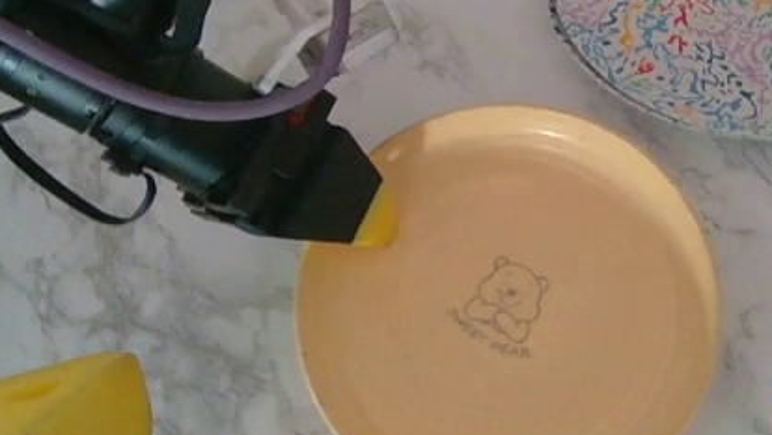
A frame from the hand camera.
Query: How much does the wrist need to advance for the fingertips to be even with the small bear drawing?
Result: 22.1 cm
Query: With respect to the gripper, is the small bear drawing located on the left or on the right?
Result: Right
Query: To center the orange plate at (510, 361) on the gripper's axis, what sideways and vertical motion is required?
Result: Right by 2.2 cm, down by 18.1 cm
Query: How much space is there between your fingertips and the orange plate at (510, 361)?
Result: 26.9 cm
